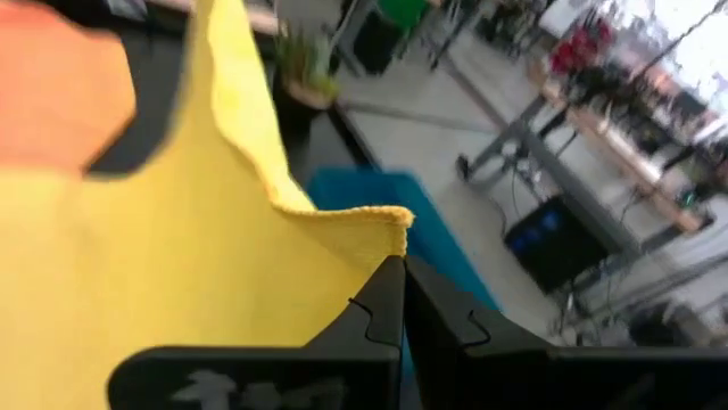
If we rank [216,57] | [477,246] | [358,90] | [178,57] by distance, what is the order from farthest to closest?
[358,90] > [477,246] > [178,57] > [216,57]

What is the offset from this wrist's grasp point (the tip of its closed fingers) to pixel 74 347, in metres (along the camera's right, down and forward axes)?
(-0.215, 0.080, 0.146)

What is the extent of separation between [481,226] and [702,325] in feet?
5.059

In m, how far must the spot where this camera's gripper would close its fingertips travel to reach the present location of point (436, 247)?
0.422

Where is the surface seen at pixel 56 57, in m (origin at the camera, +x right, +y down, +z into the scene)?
(-0.335, -0.162, 0.394)

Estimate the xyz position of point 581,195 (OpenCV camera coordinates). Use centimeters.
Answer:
(143.1, -7.9, 242.6)

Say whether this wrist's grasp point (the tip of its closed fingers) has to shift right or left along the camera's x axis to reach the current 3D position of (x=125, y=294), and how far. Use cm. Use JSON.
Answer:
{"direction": "left", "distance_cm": 19.0}

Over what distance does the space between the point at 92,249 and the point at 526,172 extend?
10.303ft

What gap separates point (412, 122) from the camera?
2.878 m

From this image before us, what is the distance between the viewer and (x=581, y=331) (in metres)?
2.420

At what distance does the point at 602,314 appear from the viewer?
2.522 metres

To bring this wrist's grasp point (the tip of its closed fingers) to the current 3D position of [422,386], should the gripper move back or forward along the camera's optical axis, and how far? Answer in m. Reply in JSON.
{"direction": "back", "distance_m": 0.026}

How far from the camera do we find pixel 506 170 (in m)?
3.028

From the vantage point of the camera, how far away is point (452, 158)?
287.5 centimetres

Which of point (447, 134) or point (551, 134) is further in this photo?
point (447, 134)

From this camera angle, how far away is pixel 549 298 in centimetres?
244.1

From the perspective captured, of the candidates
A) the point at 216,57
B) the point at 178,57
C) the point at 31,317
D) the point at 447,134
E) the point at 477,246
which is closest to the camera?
the point at 216,57

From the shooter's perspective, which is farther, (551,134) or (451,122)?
(451,122)

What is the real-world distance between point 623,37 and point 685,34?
1.374 feet

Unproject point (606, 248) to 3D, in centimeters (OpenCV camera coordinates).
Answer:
(147.3, 25.4, 223.4)

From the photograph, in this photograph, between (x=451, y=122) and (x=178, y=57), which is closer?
(x=178, y=57)

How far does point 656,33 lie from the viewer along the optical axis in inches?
117.93

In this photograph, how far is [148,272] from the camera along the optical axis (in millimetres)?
273

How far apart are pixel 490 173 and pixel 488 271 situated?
1122 mm

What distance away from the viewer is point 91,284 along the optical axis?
27.8cm

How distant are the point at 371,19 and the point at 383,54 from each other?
0.280 meters

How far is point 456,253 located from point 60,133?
459 mm
